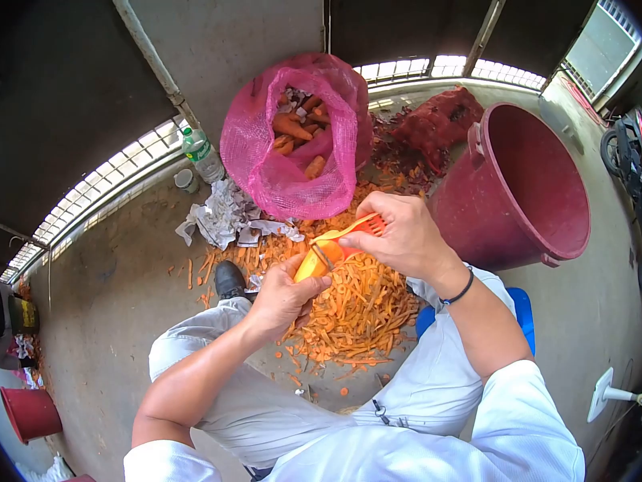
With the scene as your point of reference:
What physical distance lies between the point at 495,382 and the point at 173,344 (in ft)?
1.61

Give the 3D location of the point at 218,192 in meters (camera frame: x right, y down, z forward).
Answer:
(-0.364, -0.175, 0.816)

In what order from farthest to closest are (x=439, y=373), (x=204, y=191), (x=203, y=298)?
(x=204, y=191)
(x=203, y=298)
(x=439, y=373)

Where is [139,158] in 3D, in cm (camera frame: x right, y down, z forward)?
(-97.2, -44.3, 100.0)

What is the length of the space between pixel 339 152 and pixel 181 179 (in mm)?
700

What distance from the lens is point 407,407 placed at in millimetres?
356

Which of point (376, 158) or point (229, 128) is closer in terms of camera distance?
point (229, 128)

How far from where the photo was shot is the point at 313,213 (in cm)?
59.5

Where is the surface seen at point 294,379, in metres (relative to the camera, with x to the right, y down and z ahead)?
(-0.095, 0.484, 0.762)

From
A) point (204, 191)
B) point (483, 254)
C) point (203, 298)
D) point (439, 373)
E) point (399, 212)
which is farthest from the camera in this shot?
point (204, 191)

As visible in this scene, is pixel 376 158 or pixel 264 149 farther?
pixel 376 158

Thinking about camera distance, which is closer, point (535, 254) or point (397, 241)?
point (397, 241)

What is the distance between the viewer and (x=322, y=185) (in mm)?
623

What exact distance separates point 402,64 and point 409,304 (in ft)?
3.72

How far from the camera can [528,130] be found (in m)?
0.47

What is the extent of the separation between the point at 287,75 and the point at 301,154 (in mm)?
231

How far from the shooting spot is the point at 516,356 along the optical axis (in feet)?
0.81

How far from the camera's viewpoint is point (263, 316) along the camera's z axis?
11.31 inches

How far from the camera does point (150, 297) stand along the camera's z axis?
836 mm

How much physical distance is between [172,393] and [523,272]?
118.5 centimetres

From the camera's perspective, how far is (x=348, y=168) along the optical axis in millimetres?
583

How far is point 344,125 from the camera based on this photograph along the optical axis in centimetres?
55.5

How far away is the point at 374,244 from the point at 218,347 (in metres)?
0.23
